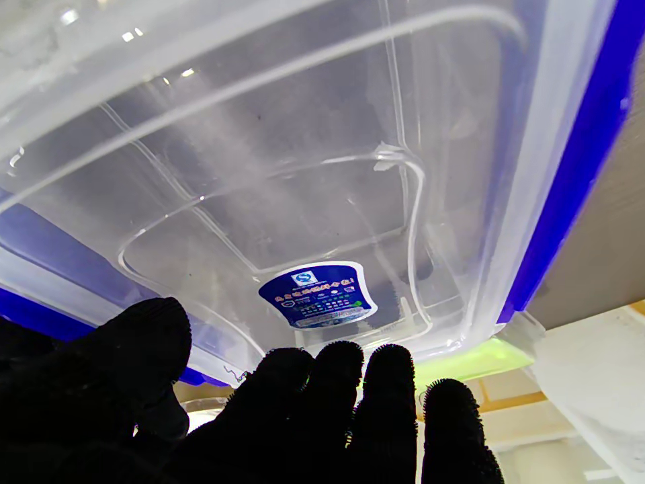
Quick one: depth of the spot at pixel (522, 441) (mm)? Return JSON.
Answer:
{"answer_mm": 427}
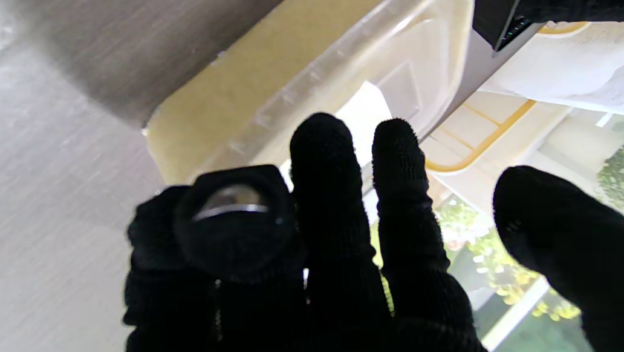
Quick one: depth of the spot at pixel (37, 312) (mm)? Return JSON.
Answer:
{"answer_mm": 190}
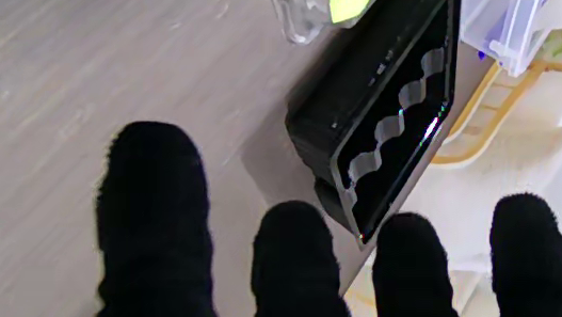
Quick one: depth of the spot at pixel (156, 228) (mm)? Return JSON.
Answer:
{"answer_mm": 90}
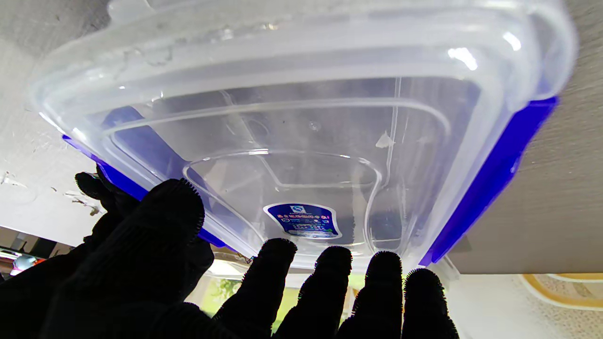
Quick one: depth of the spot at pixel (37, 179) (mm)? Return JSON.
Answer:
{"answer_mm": 355}
